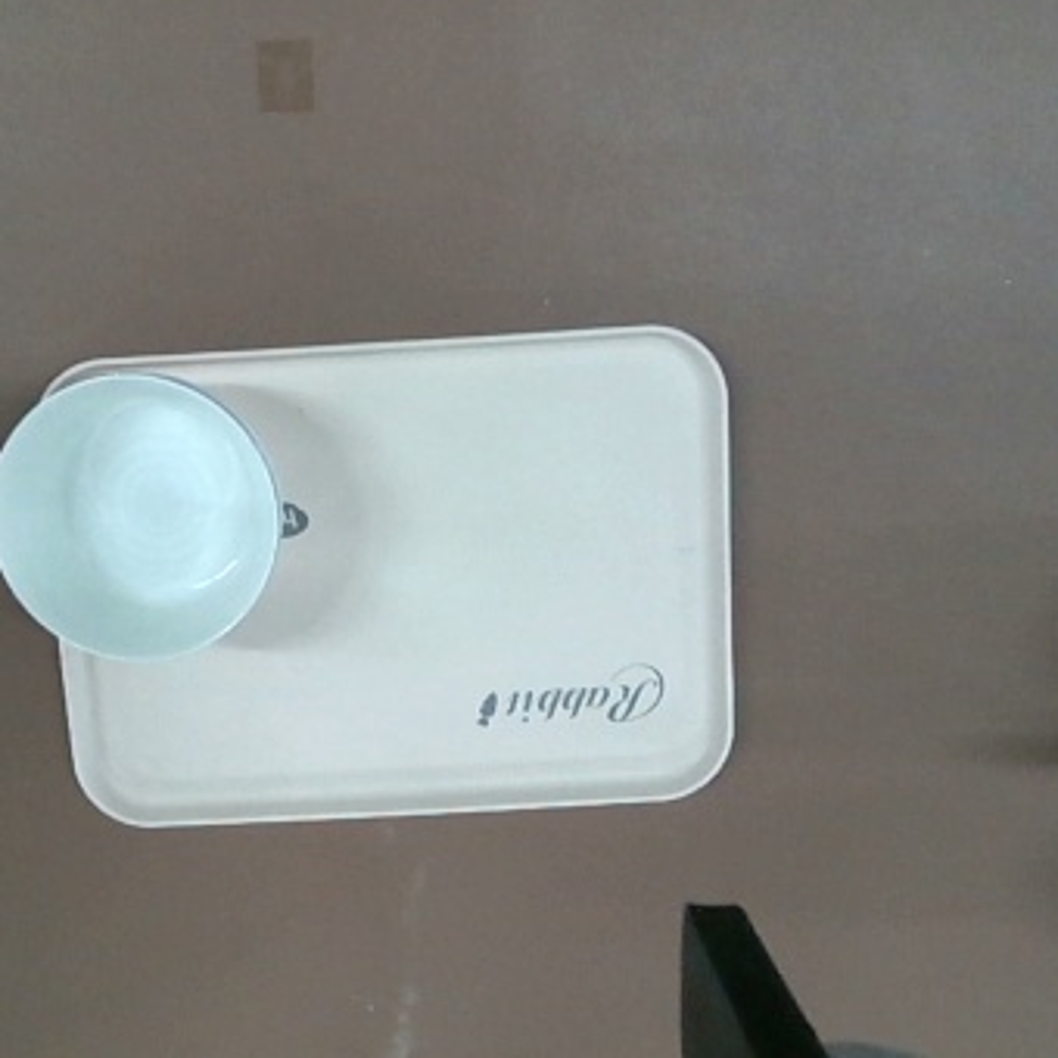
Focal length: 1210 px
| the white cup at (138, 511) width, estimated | 12.1 cm |
